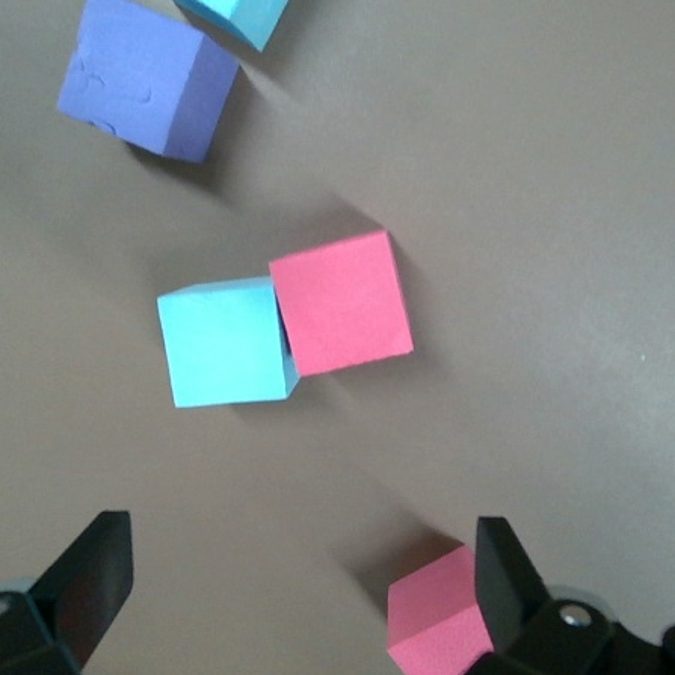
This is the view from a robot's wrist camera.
### From the tips of the fingers, how far is it to the pink cube at 438,636?
approximately 19.8 centimeters

